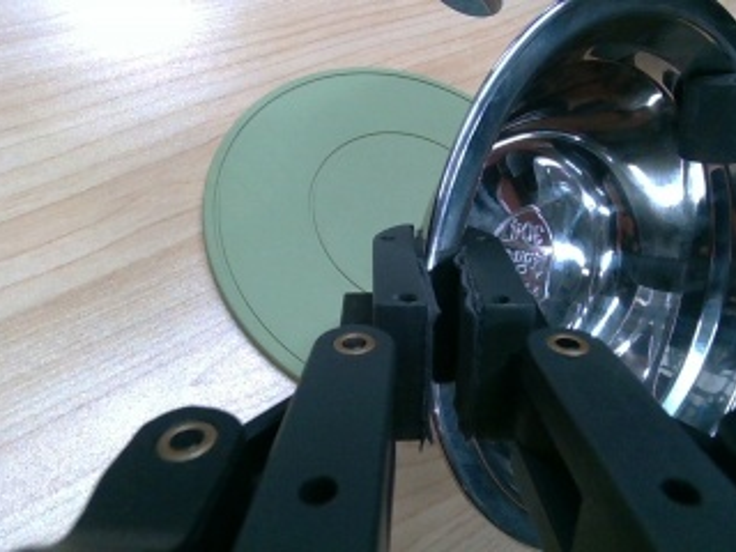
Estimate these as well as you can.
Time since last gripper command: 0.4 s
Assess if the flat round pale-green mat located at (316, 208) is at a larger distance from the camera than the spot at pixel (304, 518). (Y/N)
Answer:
Y
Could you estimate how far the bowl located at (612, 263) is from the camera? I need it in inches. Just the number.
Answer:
7
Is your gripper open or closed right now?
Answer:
Closed on a metal rim.
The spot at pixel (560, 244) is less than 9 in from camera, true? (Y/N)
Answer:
Y
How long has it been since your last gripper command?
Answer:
0.4 s
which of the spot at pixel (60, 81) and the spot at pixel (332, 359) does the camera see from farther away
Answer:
spot at pixel (60, 81)
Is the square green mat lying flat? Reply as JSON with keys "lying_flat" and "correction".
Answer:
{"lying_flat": true, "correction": "The green mat is round, not square."}
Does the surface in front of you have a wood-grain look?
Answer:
Yes, it has a light wood-grain look.
